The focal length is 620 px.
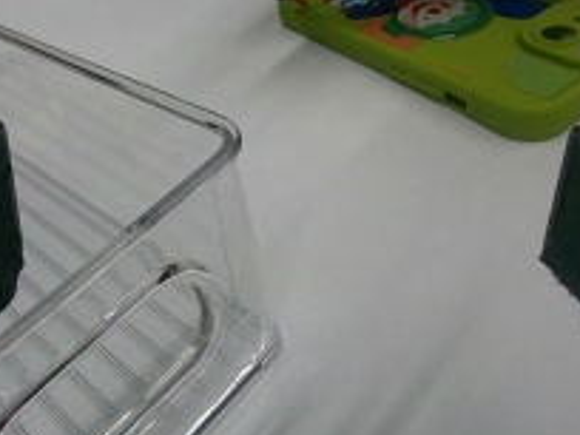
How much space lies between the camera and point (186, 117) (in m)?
0.133

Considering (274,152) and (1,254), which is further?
(274,152)

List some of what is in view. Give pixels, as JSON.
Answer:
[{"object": "clear ribbed tray", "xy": [89, 243]}]

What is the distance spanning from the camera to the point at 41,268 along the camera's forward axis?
207mm

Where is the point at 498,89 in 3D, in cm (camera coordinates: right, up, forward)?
(7.4, 4.6, 22.3)

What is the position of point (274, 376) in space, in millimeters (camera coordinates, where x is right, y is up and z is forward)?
(-5, -43, 170)

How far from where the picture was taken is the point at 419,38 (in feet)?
0.833

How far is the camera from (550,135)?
0.712 ft

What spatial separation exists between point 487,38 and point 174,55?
5.66 inches

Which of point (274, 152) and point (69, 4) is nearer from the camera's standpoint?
point (274, 152)

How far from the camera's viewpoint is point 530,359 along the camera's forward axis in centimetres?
16.3

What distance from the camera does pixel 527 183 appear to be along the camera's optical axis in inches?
8.07

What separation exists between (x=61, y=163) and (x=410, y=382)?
165 mm

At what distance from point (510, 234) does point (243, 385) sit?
0.091 metres

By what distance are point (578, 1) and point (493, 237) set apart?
0.124m

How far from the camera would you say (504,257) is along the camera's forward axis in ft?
0.611

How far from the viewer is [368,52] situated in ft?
0.847

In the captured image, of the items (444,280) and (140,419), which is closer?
(140,419)
